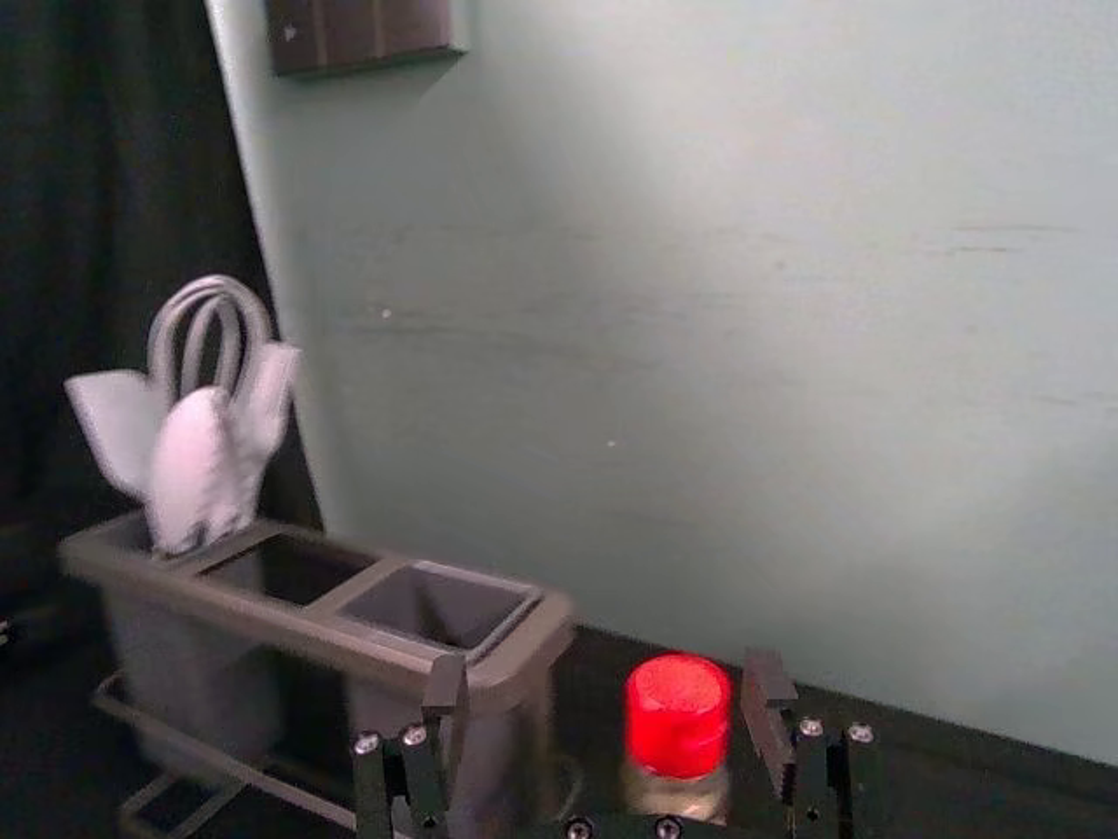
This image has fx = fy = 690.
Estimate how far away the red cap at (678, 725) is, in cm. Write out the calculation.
Real span ≈ 3.6 cm
Edges: (678, 654), (678, 776)
Span in pixels = 776 - 654 = 122 px
Depth = focal length · real span / span in pixels = 690 · 3.6 / 122 = 20.4 cm
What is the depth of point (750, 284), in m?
0.696
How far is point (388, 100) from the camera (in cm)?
82.2
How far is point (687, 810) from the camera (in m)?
0.211
